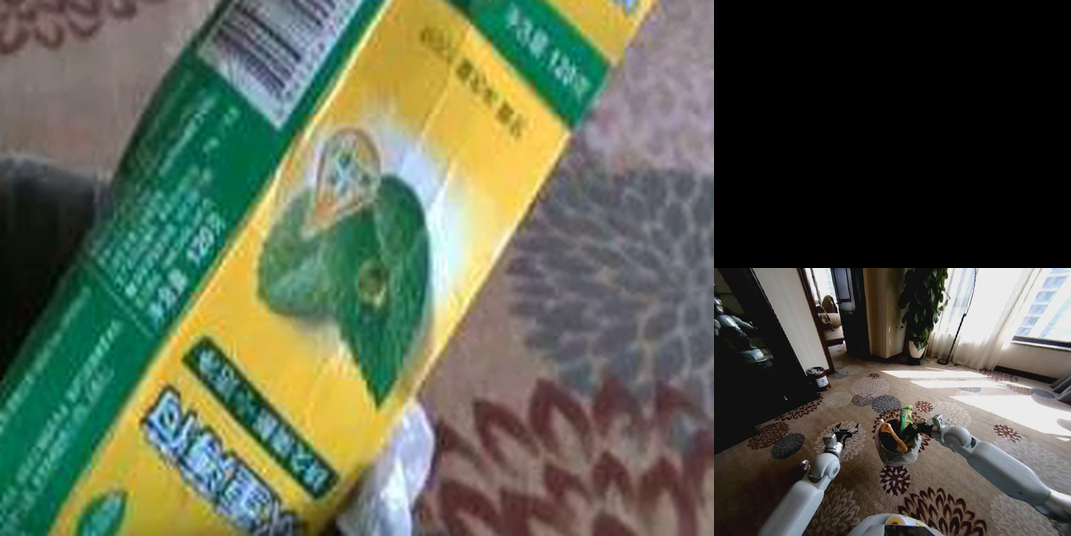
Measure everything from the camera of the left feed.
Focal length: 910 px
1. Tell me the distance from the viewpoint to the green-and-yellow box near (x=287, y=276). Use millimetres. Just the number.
168
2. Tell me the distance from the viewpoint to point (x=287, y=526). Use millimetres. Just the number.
172
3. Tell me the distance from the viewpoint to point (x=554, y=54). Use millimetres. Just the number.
176
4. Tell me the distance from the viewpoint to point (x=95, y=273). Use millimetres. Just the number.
168
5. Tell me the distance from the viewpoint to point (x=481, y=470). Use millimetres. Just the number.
736
